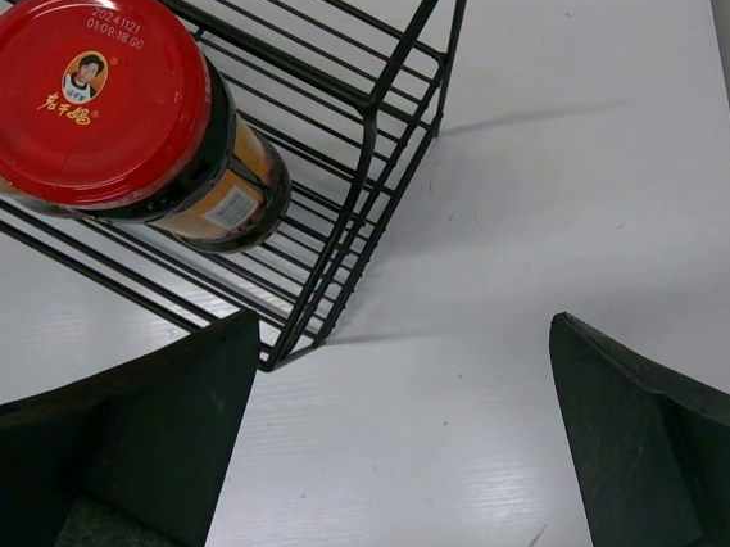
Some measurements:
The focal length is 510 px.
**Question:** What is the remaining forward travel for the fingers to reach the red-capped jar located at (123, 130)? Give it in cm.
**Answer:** Close to 3.5 centimetres.

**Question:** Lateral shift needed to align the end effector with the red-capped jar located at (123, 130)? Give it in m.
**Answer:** About 0.078 metres to the left, I think.

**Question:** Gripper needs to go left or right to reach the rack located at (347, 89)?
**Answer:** For the rack located at (347, 89), it's left.

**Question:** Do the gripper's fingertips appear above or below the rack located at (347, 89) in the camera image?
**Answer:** In the camera image, the gripper's fingertips are below the rack located at (347, 89).

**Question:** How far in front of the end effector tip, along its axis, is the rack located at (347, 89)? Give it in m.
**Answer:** Approx. 0.075 metres.

